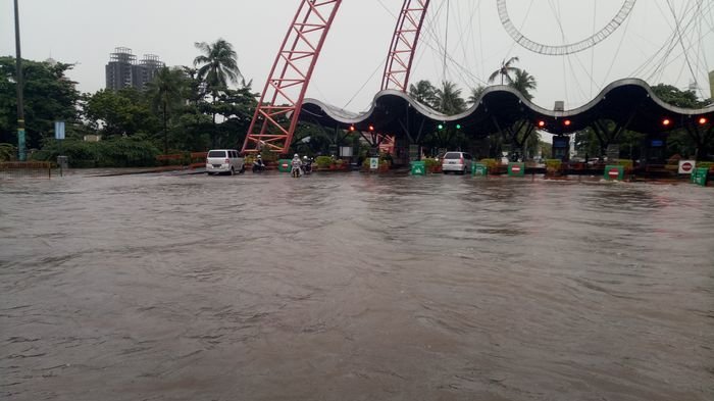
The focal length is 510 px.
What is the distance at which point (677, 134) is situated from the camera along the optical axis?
185 ft

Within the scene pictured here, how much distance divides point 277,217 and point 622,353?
31.7 ft

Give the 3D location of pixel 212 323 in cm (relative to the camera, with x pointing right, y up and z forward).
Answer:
(-146, -125, 518)

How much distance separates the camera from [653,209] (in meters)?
15.0

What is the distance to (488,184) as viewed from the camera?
87.8ft

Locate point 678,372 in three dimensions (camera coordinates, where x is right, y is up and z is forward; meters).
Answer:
(2.54, -1.36, 4.03)

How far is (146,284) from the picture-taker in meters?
6.64

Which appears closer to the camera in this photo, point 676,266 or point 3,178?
point 676,266

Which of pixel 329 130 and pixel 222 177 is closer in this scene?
pixel 222 177

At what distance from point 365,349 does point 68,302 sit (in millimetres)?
3624

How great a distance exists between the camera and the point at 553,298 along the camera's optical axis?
237 inches

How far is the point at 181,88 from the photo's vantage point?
52.3m

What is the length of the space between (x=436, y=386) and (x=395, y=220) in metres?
8.72

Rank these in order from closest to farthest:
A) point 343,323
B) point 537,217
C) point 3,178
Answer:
point 343,323 → point 537,217 → point 3,178

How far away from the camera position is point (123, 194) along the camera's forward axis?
19391mm

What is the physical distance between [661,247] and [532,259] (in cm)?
284

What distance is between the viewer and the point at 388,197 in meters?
18.8

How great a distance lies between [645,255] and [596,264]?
1314mm

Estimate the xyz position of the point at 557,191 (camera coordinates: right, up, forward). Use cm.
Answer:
(853, 39, 2177)

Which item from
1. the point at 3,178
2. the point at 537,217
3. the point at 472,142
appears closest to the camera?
the point at 537,217

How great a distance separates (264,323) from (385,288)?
1823 mm

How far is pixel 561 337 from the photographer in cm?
481
